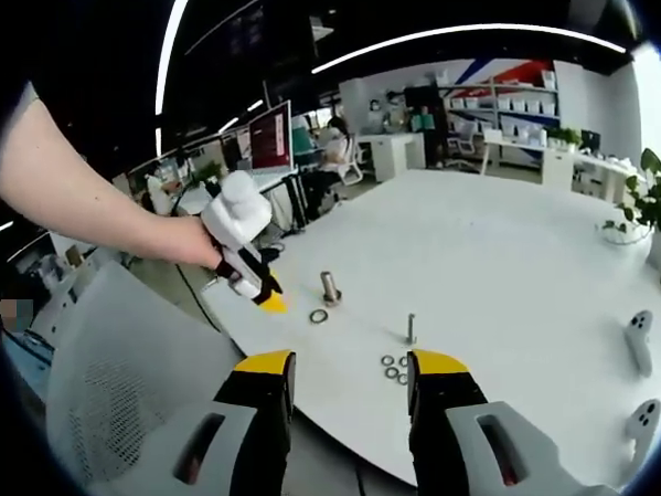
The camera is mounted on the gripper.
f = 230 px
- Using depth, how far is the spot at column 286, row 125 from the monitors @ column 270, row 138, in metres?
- Approximately 0.13 m
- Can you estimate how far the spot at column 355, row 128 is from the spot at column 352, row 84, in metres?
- Approximately 1.22 m
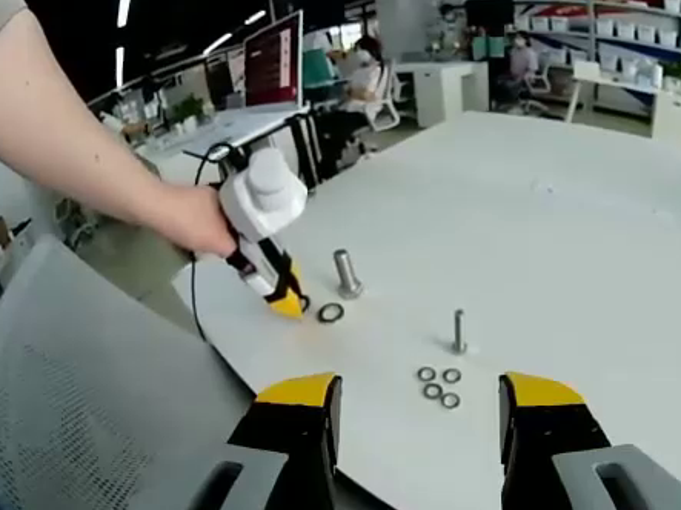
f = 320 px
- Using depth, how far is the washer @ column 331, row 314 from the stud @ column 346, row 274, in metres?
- Approximately 0.06 m
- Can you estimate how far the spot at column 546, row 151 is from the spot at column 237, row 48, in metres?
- Approximately 5.35 m
